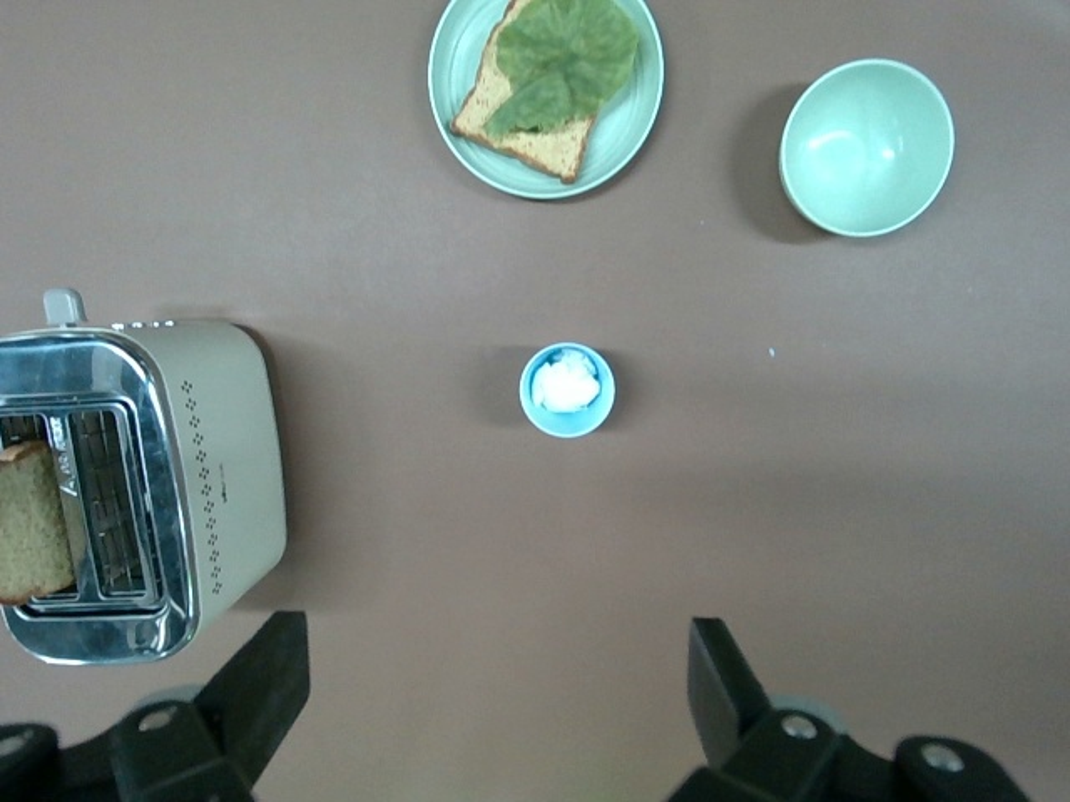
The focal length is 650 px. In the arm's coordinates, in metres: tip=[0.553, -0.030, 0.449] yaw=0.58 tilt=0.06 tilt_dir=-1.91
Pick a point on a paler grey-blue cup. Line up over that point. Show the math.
Paler grey-blue cup: pixel (569, 388)
Spot straight below the gripper: (552, 420)
Gap right in the picture ≈ 0.014 m
Gap up in the picture ≈ 0.028 m
Picture right, in the arm's axes = (cos(yaw), sin(yaw)) = (cos(0.58), sin(0.58)) = (0.836, 0.548)
Picture up, in the arm's axes = (-sin(yaw), cos(yaw)) = (-0.548, 0.836)
Move = gap right × picture right + gap up × picture up = 0.014 × (0.836, 0.548) + 0.028 × (-0.548, 0.836) = (-0.004, 0.031) m
Target = tip + move = (0.553, -0.030) + (-0.004, 0.031) = (0.549, 0.001) m
Distance to move = √((-0.004)² + 0.031²) = 0.031 m
Lined up to begin with (within 0.02 m)? 0.031 ≥ 0.02, so no
